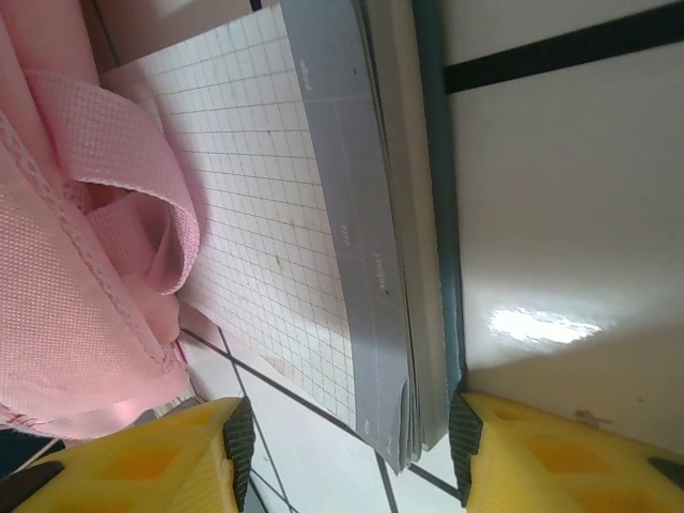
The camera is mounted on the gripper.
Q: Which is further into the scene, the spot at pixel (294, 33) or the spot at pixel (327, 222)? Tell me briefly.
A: Probably the spot at pixel (327, 222).
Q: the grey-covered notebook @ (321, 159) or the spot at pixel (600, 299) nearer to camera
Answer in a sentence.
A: The spot at pixel (600, 299) is nearer the lens.
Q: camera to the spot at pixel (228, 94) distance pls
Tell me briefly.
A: Somewhere near 10.3 cm.
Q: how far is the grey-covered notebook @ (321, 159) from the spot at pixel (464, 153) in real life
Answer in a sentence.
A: That's roughly 2.8 cm.
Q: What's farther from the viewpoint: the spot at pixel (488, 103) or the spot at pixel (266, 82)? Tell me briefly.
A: The spot at pixel (266, 82), I'd say.
